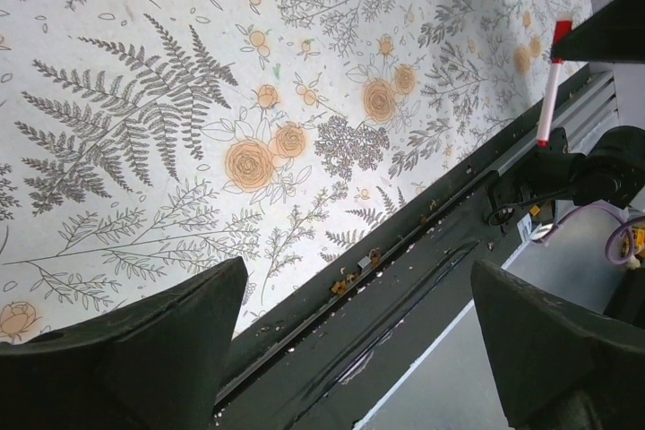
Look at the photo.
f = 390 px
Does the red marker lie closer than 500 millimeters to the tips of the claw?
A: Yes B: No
A
